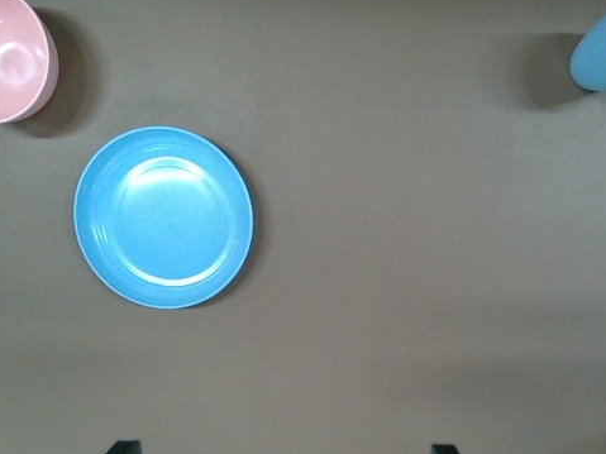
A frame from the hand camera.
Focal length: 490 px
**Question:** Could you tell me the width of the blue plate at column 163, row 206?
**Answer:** Approximately 19.6 cm

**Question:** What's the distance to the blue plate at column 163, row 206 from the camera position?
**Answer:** Approximately 54.4 cm

